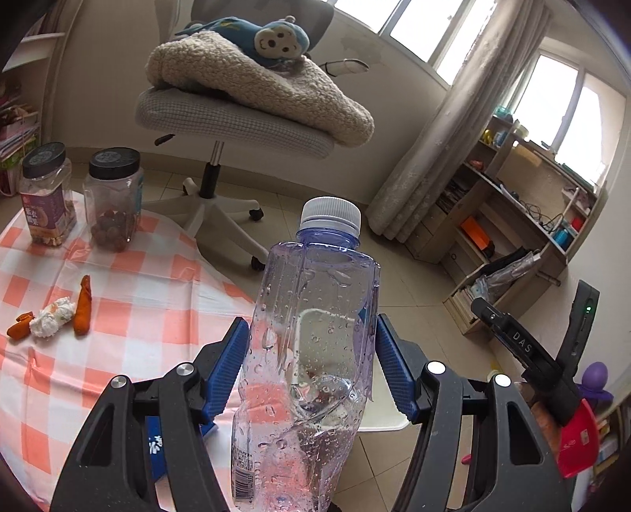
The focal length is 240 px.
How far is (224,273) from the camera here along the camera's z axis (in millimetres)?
755

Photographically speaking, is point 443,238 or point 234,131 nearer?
point 234,131

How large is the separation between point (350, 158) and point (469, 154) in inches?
38.47

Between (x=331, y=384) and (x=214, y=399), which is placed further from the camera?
(x=331, y=384)

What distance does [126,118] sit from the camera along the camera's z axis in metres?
0.756

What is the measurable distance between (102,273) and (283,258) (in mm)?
366

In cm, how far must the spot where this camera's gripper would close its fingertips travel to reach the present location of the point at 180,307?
27.6

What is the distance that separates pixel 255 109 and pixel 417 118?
1.227m

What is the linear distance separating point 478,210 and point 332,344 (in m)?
1.717

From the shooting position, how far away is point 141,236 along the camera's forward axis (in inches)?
14.89

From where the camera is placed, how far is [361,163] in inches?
53.05

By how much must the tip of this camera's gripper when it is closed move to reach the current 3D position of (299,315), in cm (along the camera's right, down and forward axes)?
(-0.4, -1.2, -3.0)

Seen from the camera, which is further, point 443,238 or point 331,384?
point 443,238

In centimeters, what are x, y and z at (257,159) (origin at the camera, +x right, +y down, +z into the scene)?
(-27.7, -53.2, 117.6)

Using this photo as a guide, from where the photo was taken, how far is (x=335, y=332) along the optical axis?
0.098 metres

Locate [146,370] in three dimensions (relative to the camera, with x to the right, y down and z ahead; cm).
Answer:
(-20.8, 13.9, 23.4)

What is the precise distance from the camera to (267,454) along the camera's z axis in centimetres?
8.1

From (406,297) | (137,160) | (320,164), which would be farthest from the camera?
(320,164)

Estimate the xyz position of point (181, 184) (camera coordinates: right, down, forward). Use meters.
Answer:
(-0.625, -0.371, 1.014)

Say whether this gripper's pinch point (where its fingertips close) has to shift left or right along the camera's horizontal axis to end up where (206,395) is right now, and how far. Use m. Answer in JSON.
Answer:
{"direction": "left", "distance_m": 0.034}

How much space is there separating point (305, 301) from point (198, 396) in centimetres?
5.8

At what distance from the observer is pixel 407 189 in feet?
3.963

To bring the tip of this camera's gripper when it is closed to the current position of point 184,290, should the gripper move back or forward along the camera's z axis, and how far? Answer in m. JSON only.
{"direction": "forward", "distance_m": 0.215}

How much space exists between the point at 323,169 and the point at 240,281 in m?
0.866

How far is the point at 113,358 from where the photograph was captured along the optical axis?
21.8cm

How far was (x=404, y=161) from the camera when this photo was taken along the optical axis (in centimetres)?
120.6

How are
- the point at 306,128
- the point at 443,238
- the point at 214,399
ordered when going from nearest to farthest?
1. the point at 214,399
2. the point at 306,128
3. the point at 443,238
